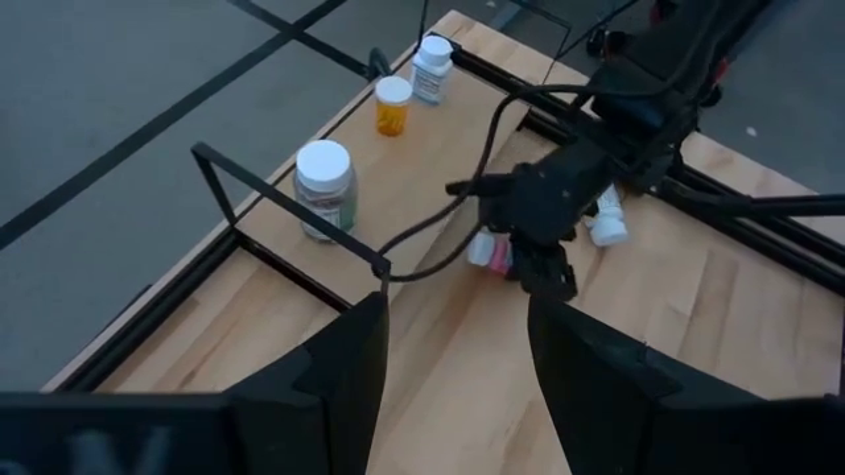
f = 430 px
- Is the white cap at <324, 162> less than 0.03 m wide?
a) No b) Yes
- a
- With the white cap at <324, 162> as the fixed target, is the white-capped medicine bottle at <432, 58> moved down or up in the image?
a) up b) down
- b
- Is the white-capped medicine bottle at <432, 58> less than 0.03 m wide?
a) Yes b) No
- b
